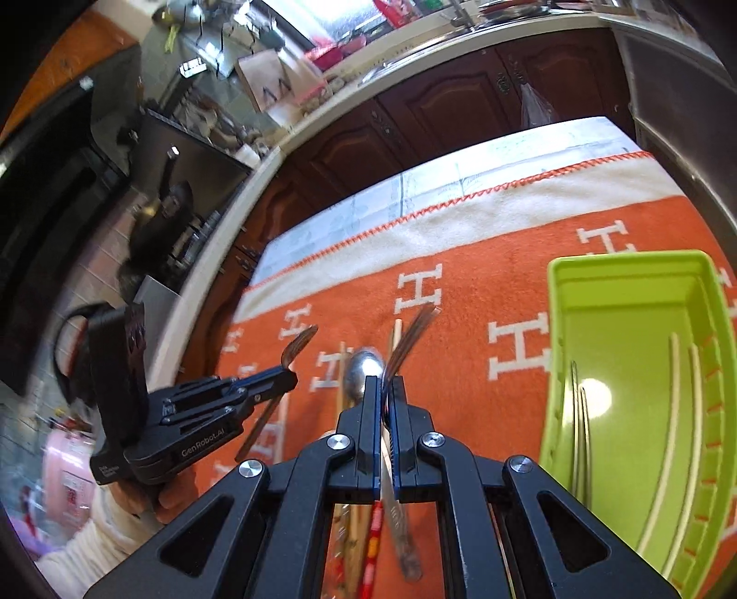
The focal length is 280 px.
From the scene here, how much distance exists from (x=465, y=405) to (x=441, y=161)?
1.089 ft

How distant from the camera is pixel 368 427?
92 mm

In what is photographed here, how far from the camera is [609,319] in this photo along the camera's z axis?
142 millimetres

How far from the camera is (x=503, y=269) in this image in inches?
8.38

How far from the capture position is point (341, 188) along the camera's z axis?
900mm

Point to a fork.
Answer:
(410,337)

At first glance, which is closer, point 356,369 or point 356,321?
point 356,369

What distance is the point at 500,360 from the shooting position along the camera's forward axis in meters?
0.181

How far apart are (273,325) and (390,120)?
2.172 feet

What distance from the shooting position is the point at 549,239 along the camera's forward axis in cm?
19.9

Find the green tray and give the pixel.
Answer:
(631,281)

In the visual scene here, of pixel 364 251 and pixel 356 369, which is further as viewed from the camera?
pixel 364 251

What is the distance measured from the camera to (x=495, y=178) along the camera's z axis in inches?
10.73

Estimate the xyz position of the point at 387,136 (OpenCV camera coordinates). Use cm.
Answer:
(2.1, -52.8, 71.4)

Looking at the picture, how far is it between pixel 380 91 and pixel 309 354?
0.710 m

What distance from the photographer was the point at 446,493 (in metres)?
0.060

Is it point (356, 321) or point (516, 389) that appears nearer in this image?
point (516, 389)

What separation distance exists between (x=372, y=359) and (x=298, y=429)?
10.6 cm

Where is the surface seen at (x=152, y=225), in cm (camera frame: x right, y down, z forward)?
(-59.6, -23.9, 53.5)
